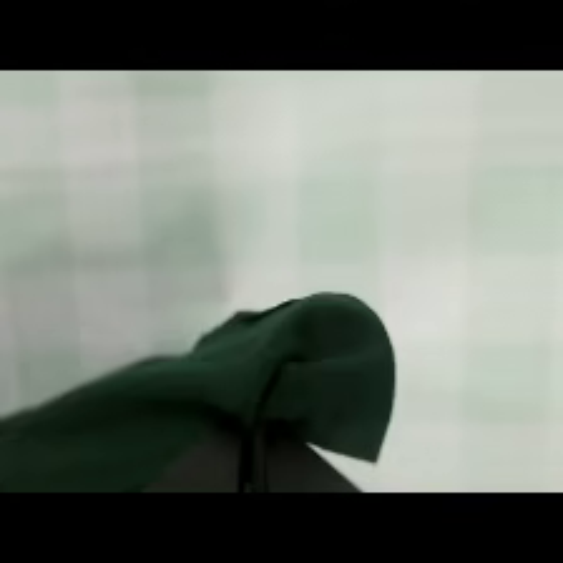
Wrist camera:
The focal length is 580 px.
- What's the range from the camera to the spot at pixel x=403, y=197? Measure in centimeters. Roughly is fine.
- About 27 centimetres.
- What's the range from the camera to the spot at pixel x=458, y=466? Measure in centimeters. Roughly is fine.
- About 29 centimetres.
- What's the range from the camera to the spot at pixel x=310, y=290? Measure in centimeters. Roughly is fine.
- About 28 centimetres.
